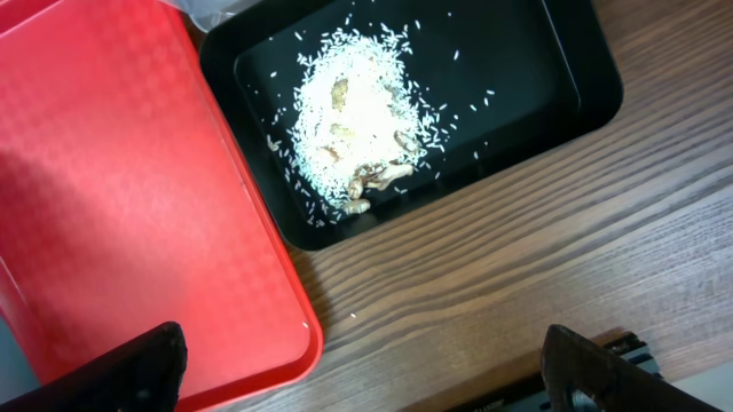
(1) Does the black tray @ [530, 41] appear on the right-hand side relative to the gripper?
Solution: Yes.
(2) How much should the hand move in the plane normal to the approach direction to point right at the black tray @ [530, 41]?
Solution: Go 5.1 inches to the right and 2.7 inches up.
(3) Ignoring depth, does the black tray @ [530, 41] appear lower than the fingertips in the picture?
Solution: No.
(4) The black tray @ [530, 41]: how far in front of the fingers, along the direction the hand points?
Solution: Looks like 9.6 inches.
